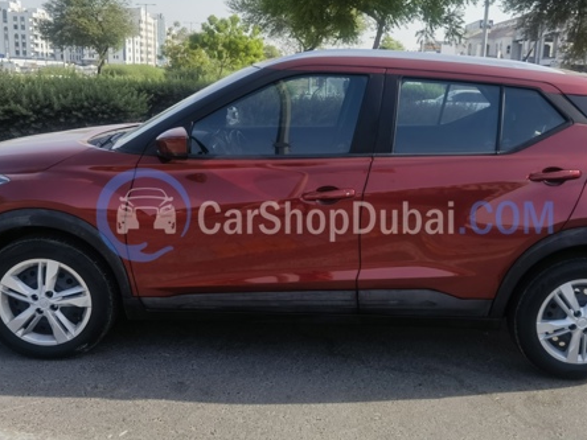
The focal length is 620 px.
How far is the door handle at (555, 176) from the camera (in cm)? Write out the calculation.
Opposite edges: (529, 175), (581, 175)
Real span: about 24.0 cm
Span in the image = 581 - 529 = 52 px
Distance from the camera = focal length * real span / span in the image = 620 * 24.0 / 52 = 286.2 cm
